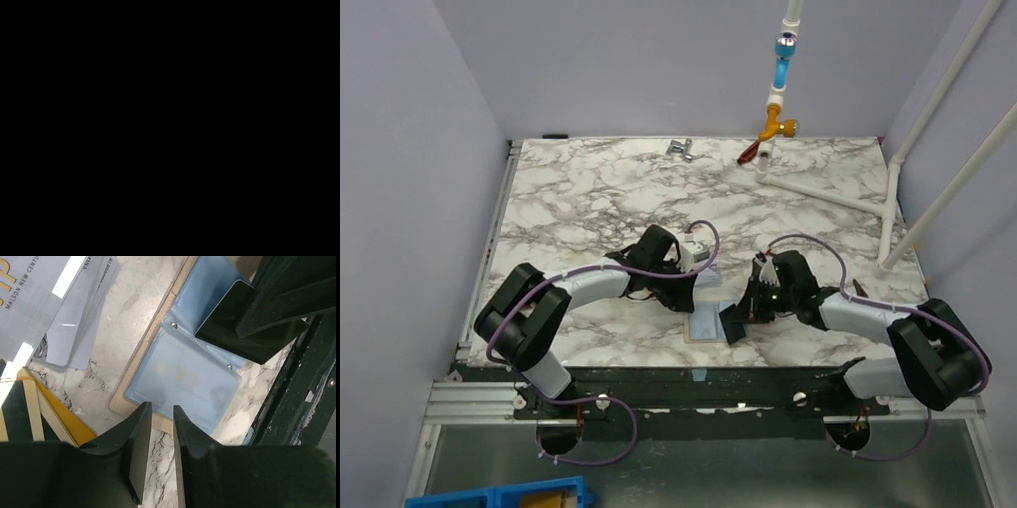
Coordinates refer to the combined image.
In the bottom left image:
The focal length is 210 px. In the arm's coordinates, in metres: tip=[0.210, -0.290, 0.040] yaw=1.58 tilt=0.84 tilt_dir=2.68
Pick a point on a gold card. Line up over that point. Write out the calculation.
Gold card: at (63, 419)
Spot straight below the gripper: (149, 403)
Offset right in the image ≈ -0.064 m
Offset up in the image ≈ -0.004 m
Image right, in the arm's axes = (cos(yaw), sin(yaw)) = (cos(1.58), sin(1.58)) = (-0.009, 1.000)
Image up, in the arm's axes = (-sin(yaw), cos(yaw)) = (-1.000, -0.009)
Move = offset right × image right + offset up × image up = -0.064 × (-0.009, 1.000) + (-0.004) × (-1.000, -0.009) = (0.005, -0.064) m
Goal = tip + move = (0.210, -0.290) + (0.005, -0.064) = (0.215, -0.354) m
Distance to move = √(0.005² + (-0.064)²) = 0.064 m
Lined up before the move (within 0.02 m)? 0.064 ≥ 0.02, so no
